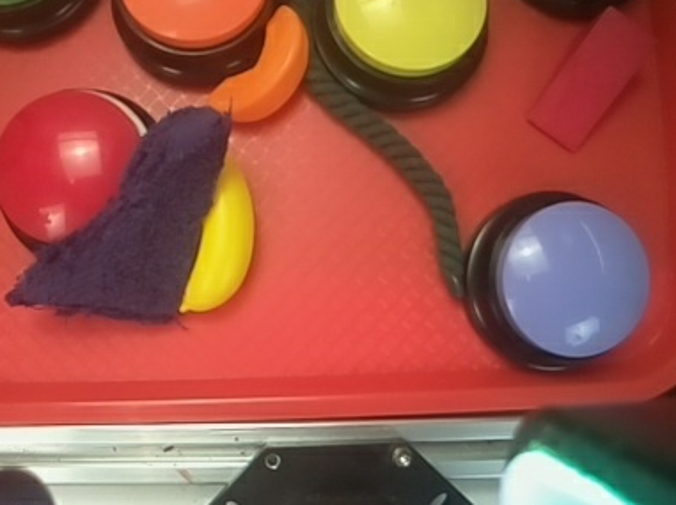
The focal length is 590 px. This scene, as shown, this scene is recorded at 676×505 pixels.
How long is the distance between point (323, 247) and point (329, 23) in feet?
0.349

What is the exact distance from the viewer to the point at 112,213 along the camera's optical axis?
241mm

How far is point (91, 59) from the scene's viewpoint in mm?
297

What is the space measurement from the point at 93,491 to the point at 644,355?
0.936ft

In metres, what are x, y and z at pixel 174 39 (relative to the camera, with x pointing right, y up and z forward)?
(-0.075, 0.099, 0.271)

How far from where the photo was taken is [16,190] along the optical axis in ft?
0.835

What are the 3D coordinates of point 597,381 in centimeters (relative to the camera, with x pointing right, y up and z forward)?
(12.8, -6.3, 29.1)

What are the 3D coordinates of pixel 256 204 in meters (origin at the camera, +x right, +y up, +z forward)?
(-0.040, 0.024, 0.292)

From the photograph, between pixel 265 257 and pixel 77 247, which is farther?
pixel 265 257

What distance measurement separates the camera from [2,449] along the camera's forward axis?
0.271 meters

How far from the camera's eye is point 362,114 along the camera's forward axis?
0.983 ft

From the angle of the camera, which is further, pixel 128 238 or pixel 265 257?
pixel 265 257

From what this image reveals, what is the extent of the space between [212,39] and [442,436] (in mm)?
219

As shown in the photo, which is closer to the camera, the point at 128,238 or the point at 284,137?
the point at 128,238

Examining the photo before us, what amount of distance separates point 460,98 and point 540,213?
0.075 meters

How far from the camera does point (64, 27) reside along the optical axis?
297 mm

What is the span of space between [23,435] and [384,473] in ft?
0.586

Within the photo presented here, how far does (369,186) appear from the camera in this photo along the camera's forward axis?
0.980 feet

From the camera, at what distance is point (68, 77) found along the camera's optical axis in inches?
11.64

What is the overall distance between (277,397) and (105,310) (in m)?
0.090

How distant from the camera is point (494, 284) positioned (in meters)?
0.274
